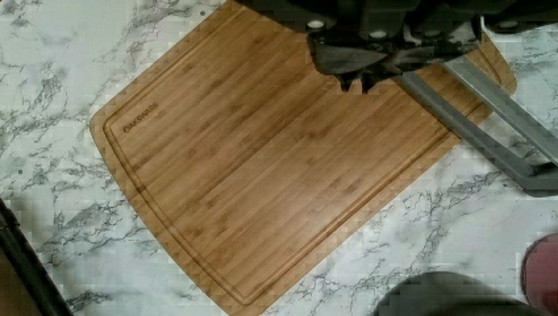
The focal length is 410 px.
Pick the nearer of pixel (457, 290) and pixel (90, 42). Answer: pixel (457, 290)
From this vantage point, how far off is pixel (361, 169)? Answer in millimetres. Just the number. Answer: 443
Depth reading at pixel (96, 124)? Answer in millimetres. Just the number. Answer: 486
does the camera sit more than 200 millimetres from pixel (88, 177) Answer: yes
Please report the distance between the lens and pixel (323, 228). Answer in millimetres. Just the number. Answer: 440
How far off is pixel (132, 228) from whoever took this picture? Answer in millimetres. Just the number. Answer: 474
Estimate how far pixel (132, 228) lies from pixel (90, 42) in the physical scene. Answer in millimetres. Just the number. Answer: 234
